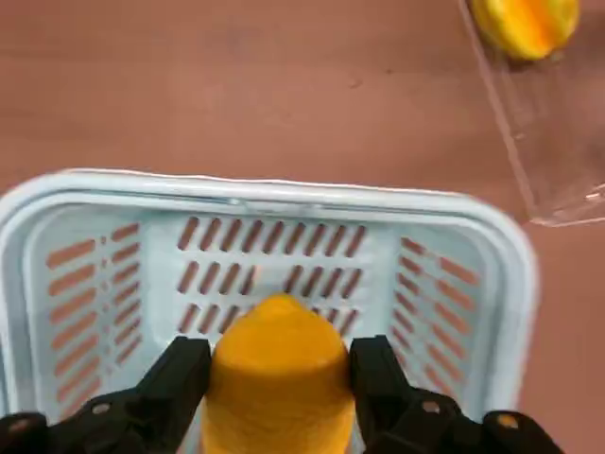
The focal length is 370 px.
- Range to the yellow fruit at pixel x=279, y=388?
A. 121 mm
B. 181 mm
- A.
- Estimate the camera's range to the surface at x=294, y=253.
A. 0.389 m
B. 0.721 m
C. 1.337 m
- A.
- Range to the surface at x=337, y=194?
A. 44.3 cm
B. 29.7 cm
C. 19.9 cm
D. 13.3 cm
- C.
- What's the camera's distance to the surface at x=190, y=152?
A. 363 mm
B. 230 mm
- A.
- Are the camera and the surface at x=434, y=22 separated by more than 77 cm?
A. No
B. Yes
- A.
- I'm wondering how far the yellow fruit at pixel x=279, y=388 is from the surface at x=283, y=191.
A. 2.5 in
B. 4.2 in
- B.
